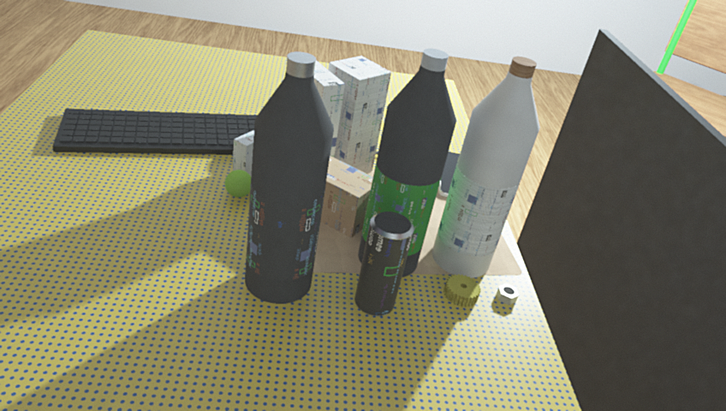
Input: Tell me by how much the box near (360, 110) is farther from the camera than the can near (383, 263). Reply in plain English.
Output: Depth difference is 236mm.
Input: I'd like the distance from the camera to the bottle near (413, 152). Reply in plain English.
Output: Depth: 722mm.
Input: Looking at this photo, what's the depth of the spot at (535, 298)? Reply in plain English.
Output: Its depth is about 850mm.
Input: Distance of the ball near (238, 183) from camera < 500mm?
Output: No.
Input: Estimate depth: the spot at (83, 178). Reply in plain English.
Output: About 912mm from the camera.
Input: Verify: the spot at (56, 151) has smaller depth from the camera than the spot at (497, 127).
Output: No.
Input: Can you tell if the spot at (270, 208) is more than 300mm away from the camera?
Output: Yes.
Input: What's the depth of the spot at (564, 191) in this frame? Reply in plain English.
Output: It's about 1517mm away.
